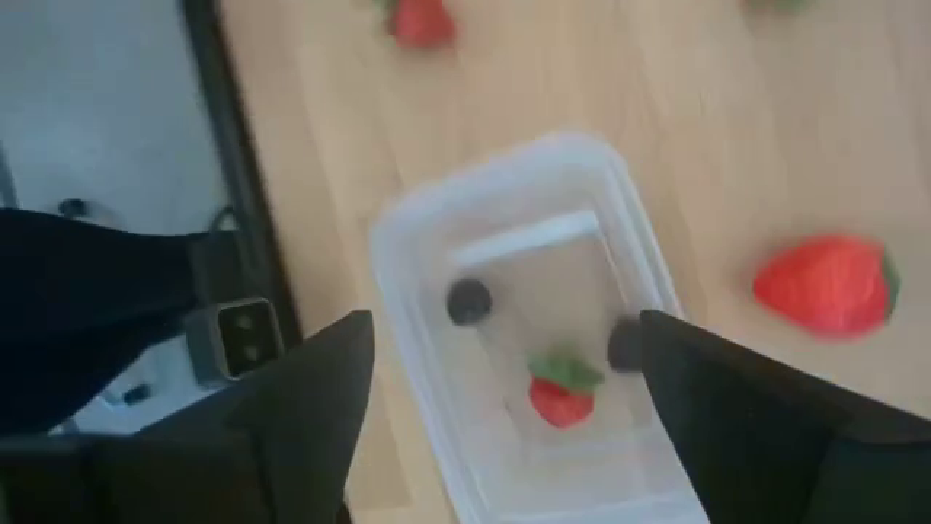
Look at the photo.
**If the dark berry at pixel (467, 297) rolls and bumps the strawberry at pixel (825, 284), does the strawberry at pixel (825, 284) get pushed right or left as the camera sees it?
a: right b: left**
a

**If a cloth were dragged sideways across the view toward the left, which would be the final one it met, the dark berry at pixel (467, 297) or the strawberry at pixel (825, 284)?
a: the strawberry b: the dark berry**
b

